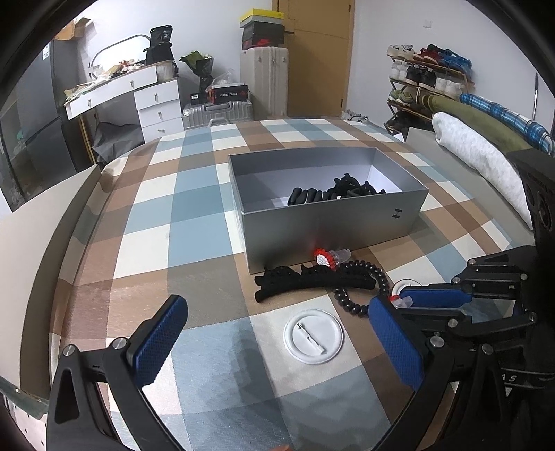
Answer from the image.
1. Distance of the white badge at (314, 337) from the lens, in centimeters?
around 13.9 centimeters
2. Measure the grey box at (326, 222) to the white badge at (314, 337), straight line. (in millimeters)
around 85 millimeters
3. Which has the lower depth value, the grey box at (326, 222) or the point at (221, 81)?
the grey box at (326, 222)
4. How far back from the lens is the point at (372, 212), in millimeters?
around 166 millimeters
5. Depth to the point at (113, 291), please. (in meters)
around 0.152 meters
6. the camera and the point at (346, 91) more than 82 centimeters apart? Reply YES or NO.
YES
